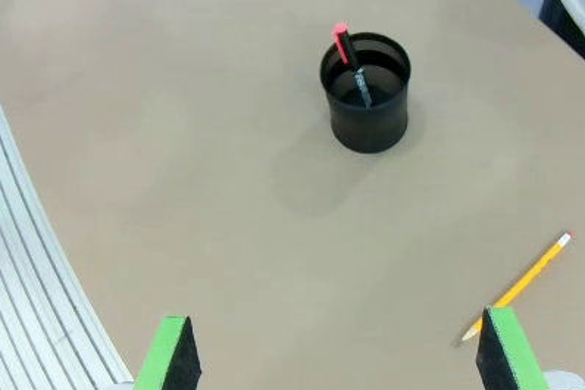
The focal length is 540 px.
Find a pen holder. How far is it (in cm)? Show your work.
Position in the image: (366, 130)
Endpoints: (365, 33), (365, 152)
Span in the image = 152 - 33 = 119 px
True span: about 12.0 cm
Distance from the camera = focal length * true span / span in the image = 540 * 12.0 / 119 = 54.5 cm
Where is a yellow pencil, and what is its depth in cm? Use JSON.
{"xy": [559, 245], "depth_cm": 48.8}
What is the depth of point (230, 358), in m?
0.489
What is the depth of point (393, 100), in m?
0.467
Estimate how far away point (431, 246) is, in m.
0.508
